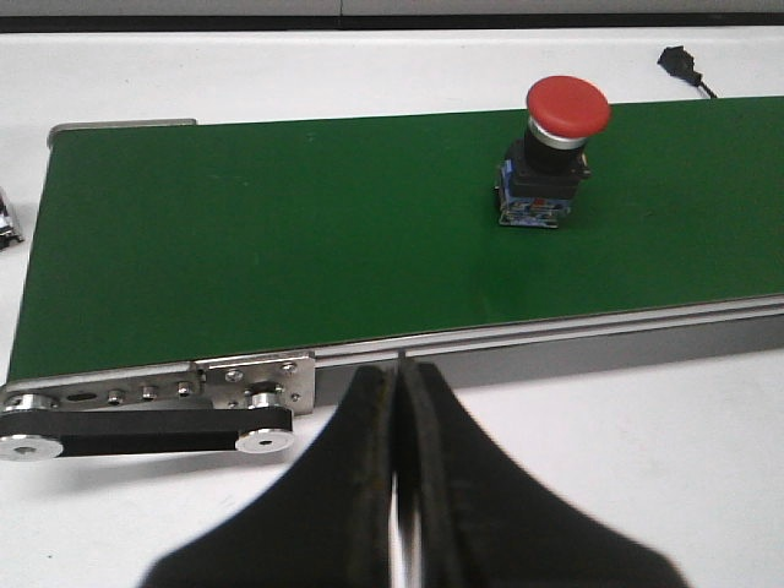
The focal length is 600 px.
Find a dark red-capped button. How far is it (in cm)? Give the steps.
Location: (567, 104)
Opposite edges: (528, 107), (609, 107)
Apparent size = 609 - 528 = 81 px
Physical size ~ 3.6 cm
Depth = focal length * physical size / apparent size = 600 * 3.6 / 81 = 26.7 cm
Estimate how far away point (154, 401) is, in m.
0.28
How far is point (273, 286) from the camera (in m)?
0.29
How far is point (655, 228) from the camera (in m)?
0.34
